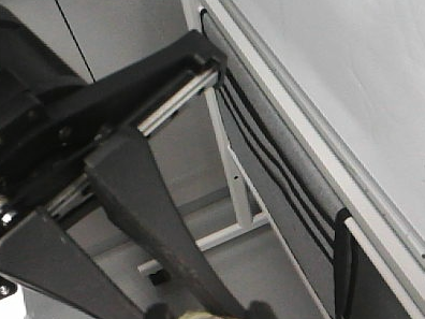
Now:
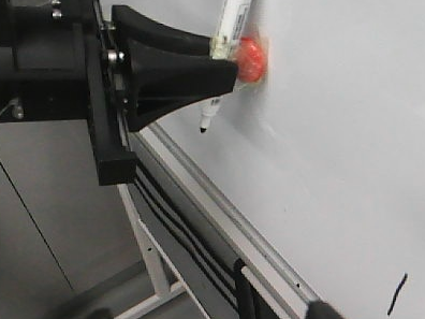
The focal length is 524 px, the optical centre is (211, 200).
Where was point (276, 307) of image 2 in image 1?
[383, 270]
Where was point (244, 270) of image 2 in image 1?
[348, 221]
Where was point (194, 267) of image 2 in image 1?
[287, 208]
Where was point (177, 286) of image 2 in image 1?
[260, 217]
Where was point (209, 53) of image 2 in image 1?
moved
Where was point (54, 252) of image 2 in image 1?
hidden
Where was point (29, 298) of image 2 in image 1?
hidden
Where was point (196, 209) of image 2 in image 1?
[299, 146]
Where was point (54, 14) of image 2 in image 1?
moved
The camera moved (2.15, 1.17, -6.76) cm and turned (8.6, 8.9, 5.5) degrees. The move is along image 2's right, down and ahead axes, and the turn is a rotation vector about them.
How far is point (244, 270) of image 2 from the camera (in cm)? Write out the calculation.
Match in image 1: (348, 221)
Lens distortion: small
Without the rotation = (348, 221) rotated by (-8.6, -8.9, -5.5) degrees = (270, 290)
Shift in x = 270 - 244 = 26 px
Pixels from centre = 270 - 211 = 59 px
Depth = (focal length * move right - pixels from centre * move ahead) / shift = (524 * 2.15 - 59 * (-6.76)) / 26 = (1126.6 - (-398.84)) / 26 = 1525.44 / 26 = 58.7 cm
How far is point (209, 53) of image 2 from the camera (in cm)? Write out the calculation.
Match in image 1: it moved, so can't triangulate
Estimated depth ≈ 32.1 cm
